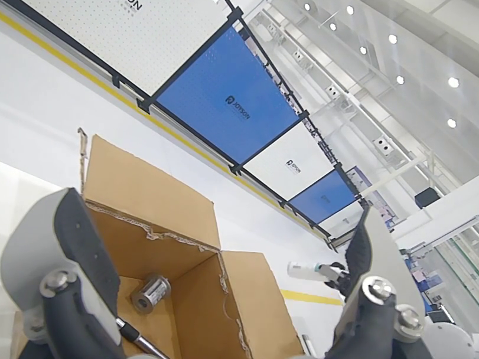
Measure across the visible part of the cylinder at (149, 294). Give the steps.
Actual span: about 7.6 cm
Edges: (136, 308), (166, 278)
Span in pixels = sqrt((166 - 136)^2 + (308 - 278)^2) = 42 px
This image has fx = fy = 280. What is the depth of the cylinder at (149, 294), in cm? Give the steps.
Distance from the camera = focal length * actual span / span in pixels = 280 * 7.6 / 42 = 50.7 cm
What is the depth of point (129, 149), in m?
2.002
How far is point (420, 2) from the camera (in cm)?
705.4
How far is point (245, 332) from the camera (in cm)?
49.0
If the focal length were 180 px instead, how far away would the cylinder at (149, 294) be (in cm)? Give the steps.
Distance from the camera = focal length * actual span / span in pixels = 180 * 7.6 / 42 = 32.6 cm
